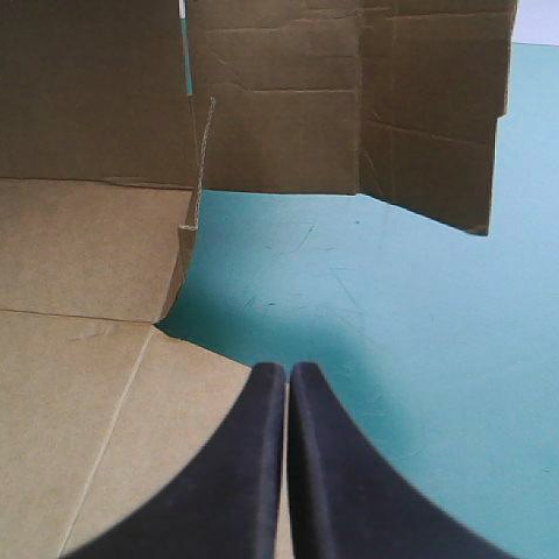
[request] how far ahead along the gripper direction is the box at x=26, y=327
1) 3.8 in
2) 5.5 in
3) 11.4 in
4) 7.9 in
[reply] 4
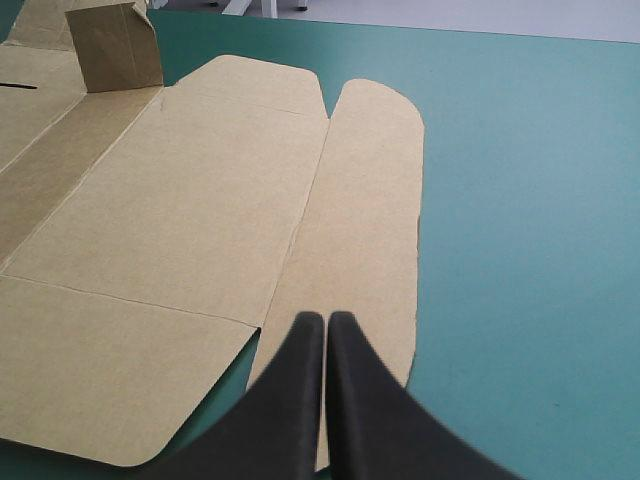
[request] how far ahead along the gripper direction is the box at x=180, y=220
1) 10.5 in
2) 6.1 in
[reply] 1
